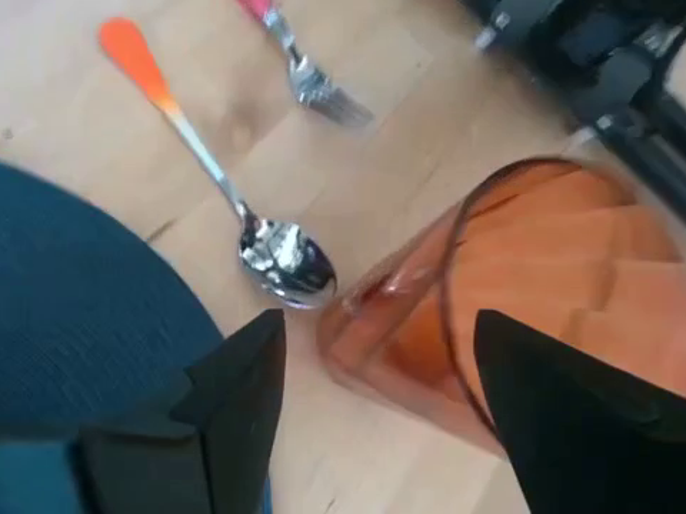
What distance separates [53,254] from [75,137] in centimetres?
6.6

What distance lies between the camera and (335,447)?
274 millimetres

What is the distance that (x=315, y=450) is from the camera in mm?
268

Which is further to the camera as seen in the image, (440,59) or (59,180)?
(440,59)

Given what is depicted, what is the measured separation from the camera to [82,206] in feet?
0.785

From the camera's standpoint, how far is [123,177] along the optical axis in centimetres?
25.2

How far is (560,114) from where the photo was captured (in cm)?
41.7

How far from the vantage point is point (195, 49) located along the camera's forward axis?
286 millimetres

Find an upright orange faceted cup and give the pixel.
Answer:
[545, 301]

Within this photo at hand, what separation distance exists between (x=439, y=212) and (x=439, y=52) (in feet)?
0.452

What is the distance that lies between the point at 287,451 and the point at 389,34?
305mm

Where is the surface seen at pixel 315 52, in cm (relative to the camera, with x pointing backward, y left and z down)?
(-32.2, 2.0, -14.4)

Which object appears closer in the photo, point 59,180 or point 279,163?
point 59,180

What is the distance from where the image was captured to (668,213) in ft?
1.466

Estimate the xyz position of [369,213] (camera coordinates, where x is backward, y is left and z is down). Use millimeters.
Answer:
(-311, -17, -29)

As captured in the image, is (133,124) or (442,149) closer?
(133,124)

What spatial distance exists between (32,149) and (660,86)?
1.443 feet

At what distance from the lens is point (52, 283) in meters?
0.227
